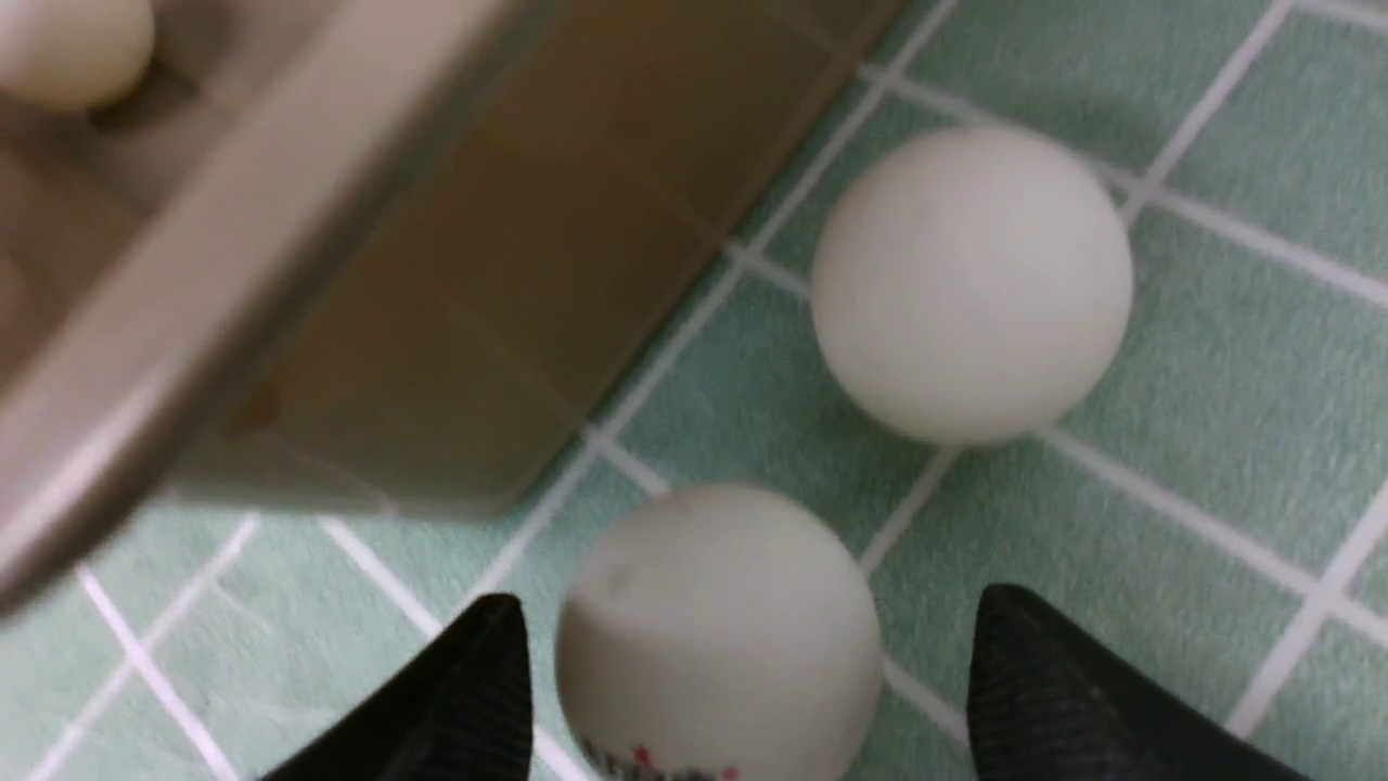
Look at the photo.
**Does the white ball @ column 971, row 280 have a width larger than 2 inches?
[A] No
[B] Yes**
A

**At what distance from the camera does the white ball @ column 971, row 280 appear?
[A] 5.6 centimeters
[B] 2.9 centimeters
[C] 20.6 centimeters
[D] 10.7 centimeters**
D

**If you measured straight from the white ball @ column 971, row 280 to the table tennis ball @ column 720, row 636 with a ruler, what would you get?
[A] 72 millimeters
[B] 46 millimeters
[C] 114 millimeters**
B

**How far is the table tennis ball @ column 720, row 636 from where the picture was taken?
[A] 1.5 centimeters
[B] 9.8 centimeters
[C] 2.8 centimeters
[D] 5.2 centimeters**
B

